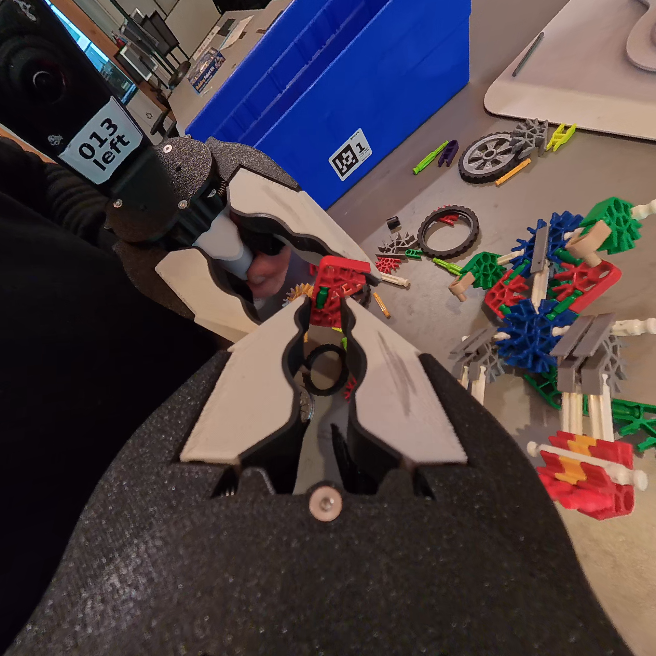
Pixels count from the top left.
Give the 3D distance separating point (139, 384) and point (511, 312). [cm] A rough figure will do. Roughly 26 cm.
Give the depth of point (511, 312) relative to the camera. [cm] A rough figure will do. About 14 cm.
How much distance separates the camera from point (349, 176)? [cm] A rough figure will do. Looks like 29 cm.
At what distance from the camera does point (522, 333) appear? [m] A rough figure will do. About 0.14 m from the camera.
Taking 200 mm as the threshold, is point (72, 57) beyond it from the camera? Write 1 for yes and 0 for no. 0
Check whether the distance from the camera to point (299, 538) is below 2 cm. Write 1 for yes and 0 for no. 0
